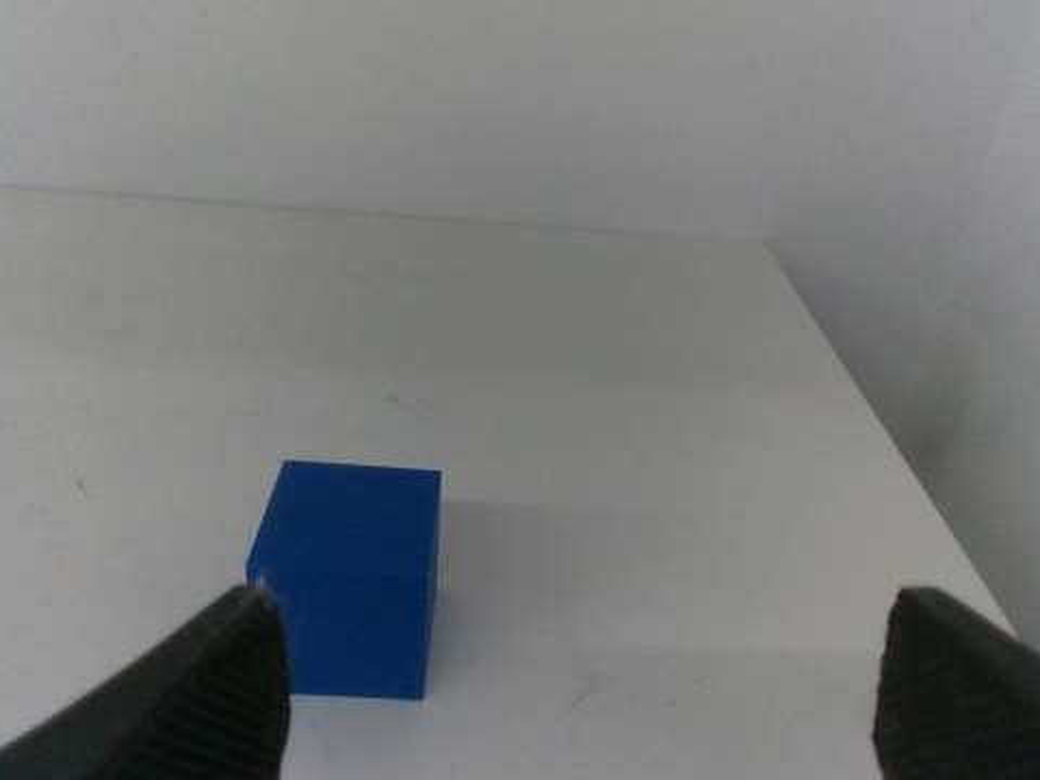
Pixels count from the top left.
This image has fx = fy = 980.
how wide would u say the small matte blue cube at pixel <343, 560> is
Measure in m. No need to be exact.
It's about 0.05 m across.
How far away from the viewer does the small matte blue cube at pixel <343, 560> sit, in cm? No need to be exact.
About 27 cm.
